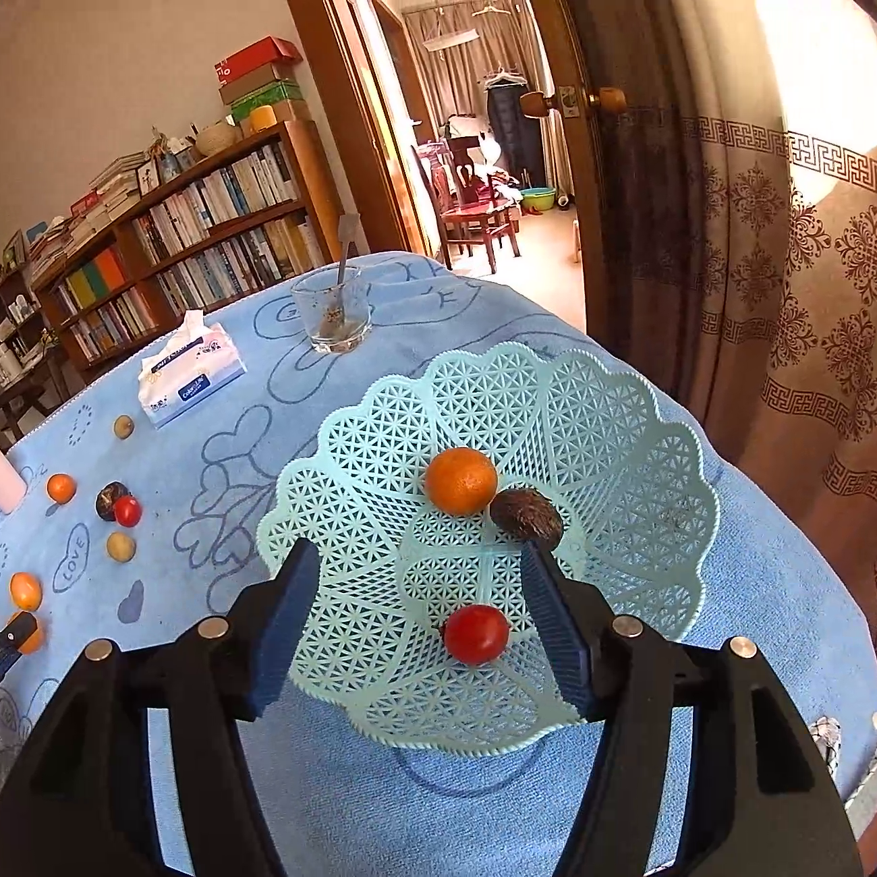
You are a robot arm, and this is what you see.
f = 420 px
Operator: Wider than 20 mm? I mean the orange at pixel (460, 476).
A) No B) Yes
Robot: B
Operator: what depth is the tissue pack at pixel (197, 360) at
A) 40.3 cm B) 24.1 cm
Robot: A
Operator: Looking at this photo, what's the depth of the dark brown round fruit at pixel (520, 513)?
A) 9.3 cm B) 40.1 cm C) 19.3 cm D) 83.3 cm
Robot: C
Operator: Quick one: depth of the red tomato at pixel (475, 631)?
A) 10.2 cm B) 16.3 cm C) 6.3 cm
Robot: B
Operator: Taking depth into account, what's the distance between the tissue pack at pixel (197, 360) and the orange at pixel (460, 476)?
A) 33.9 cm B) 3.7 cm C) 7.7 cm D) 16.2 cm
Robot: A
